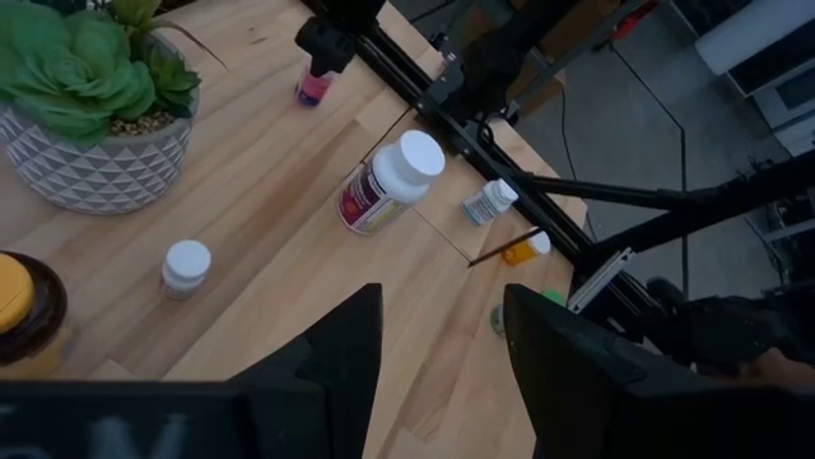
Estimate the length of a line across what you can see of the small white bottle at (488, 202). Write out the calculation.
Real size ~ 8.1 cm
Opposite edges: (469, 217), (510, 187)
Size in pixels = sqrt((510 - 469)**2 + (217 - 187)**2) = 51 px
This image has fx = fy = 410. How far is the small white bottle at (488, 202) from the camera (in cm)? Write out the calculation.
Depth = focal length * real size / size in pixels = 410 * 8.1 / 51 = 65.1 cm
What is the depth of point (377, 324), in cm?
9.4
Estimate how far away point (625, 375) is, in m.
0.061
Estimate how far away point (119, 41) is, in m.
0.289
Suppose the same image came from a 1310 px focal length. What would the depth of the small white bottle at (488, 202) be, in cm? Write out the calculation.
Depth = focal length * real size / size in pixels = 1310 * 8.1 / 51 = 208.1 cm
